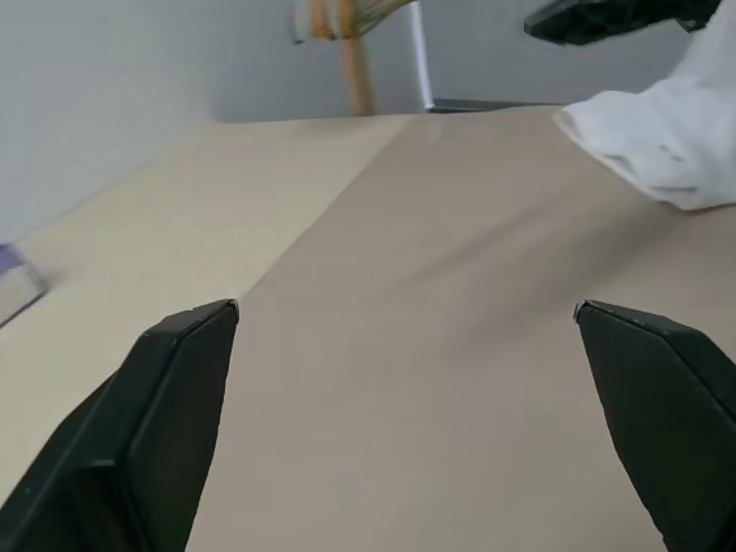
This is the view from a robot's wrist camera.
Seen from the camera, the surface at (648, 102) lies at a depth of 51.5 centimeters.
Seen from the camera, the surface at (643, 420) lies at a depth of 8.1 centimeters.
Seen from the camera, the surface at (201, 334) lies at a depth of 8.0 centimeters.
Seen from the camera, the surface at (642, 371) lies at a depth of 8.2 centimeters.
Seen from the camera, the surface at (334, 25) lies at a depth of 61.6 centimeters.
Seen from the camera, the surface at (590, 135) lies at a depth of 54.7 centimeters.
